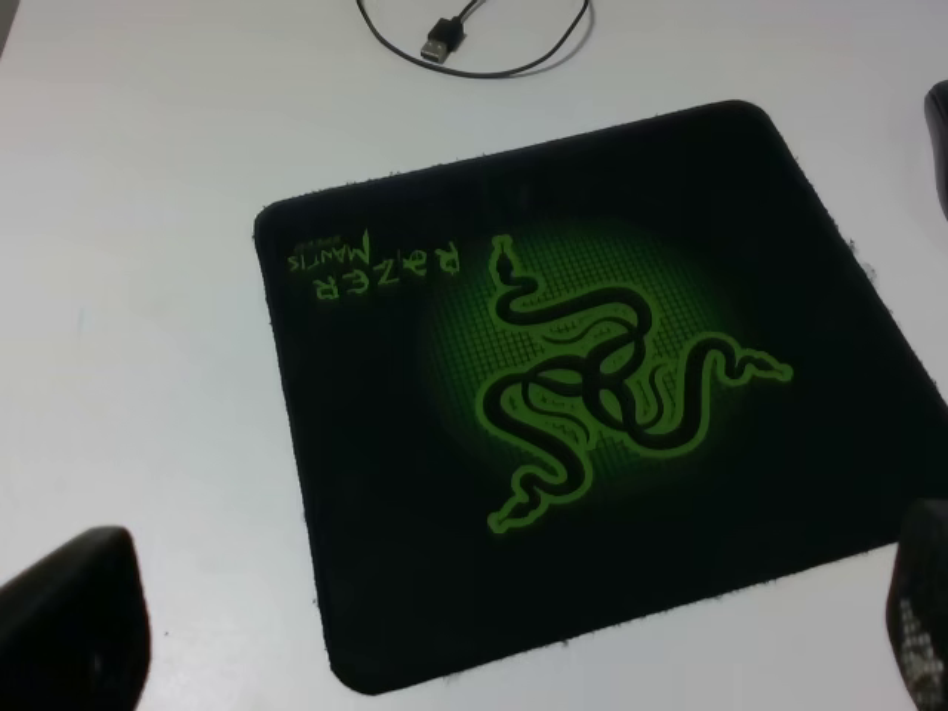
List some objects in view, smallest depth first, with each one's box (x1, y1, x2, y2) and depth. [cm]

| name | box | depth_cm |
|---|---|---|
| black green mouse pad | [255, 102, 948, 693] | 40.0 |
| black USB cable | [356, 0, 591, 79] | 51.5 |

